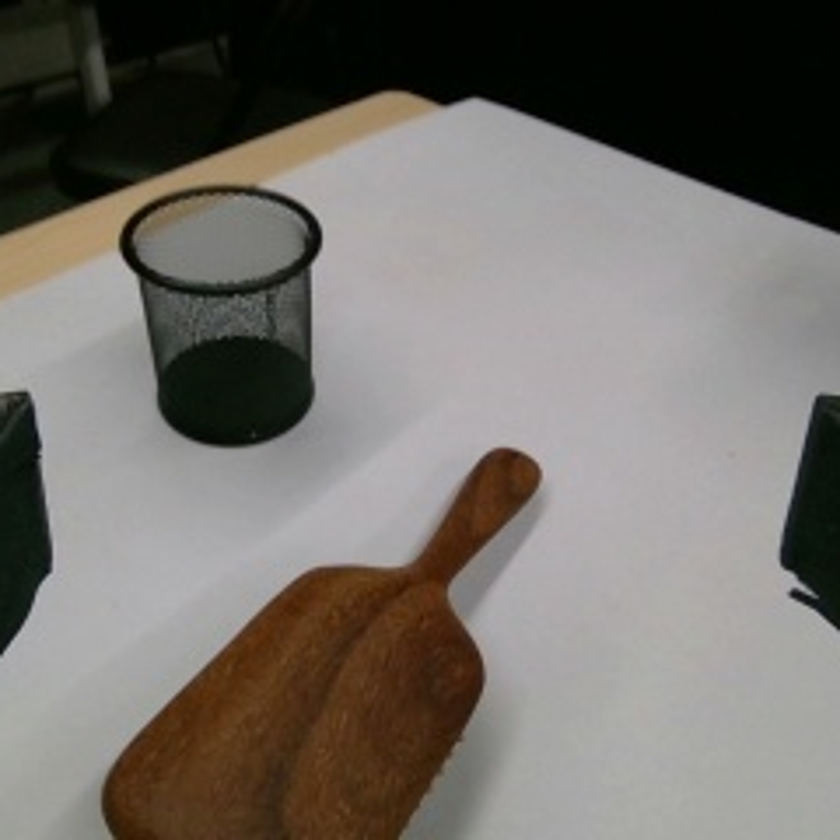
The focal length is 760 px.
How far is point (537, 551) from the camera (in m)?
0.346
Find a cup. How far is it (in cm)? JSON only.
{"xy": [222, 316], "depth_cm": 32.7}
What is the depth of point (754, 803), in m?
0.272
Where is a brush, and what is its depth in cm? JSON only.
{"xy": [327, 701], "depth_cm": 24.3}
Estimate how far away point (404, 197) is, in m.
0.569
